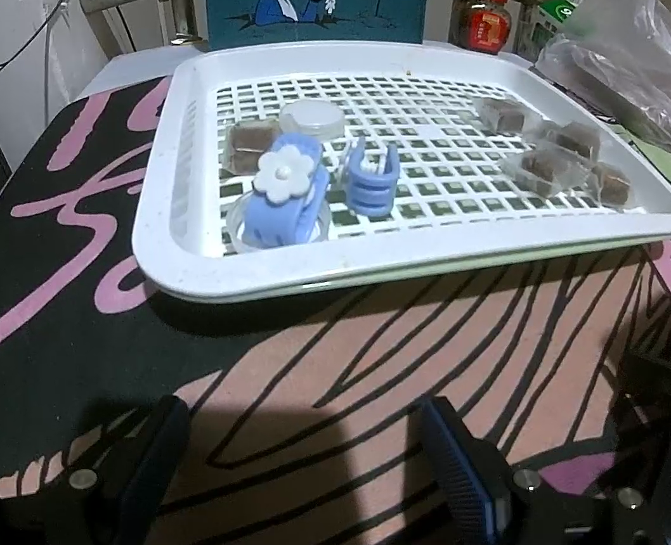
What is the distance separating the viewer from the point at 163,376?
124mm

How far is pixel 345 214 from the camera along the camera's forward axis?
17.0 cm

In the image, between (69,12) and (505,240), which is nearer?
(505,240)

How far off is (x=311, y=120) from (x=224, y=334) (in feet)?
0.434

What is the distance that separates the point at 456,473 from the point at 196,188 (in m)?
0.160

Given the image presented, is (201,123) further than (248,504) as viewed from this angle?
Yes

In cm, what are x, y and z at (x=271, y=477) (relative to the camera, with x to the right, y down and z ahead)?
(-1.9, 6.2, 10.5)

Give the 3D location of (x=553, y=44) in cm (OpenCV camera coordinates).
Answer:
(29.2, -30.4, 39.0)

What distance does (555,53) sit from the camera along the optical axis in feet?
1.241

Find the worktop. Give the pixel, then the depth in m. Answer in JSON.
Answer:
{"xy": [342, 352], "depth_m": 0.137}

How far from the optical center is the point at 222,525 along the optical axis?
0.305 ft

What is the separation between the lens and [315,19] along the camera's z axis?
38.2cm

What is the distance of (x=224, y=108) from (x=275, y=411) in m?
0.209

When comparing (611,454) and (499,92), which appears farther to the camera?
(499,92)

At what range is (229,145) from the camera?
0.175 meters

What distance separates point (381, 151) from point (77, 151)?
0.696ft

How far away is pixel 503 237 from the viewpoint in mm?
127

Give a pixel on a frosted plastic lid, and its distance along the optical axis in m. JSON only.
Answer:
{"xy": [313, 118], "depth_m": 0.209}

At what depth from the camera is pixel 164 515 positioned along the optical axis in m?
0.092
